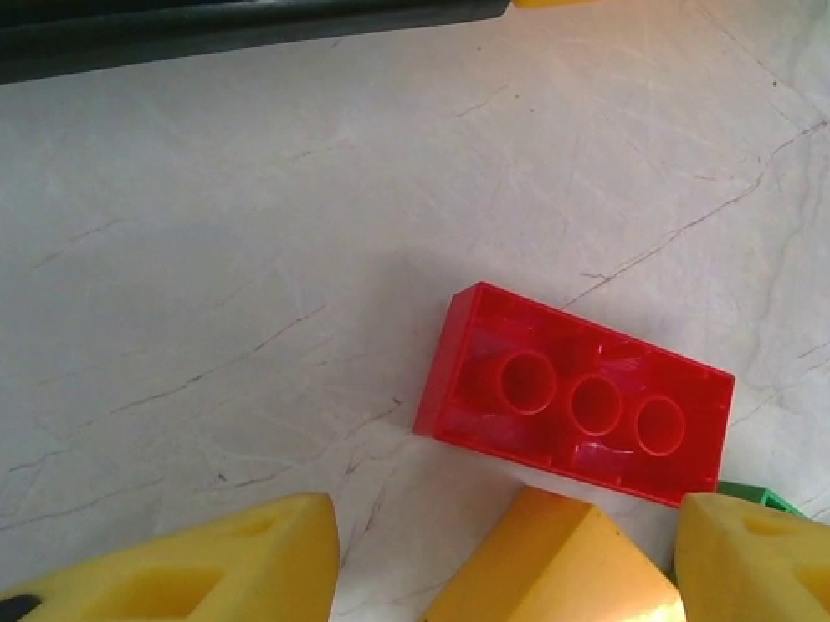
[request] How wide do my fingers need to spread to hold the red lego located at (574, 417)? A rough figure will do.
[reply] Roughly 3cm.
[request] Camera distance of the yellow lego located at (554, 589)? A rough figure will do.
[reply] Around 12cm.
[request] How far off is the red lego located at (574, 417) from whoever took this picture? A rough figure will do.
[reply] Approximately 13cm.
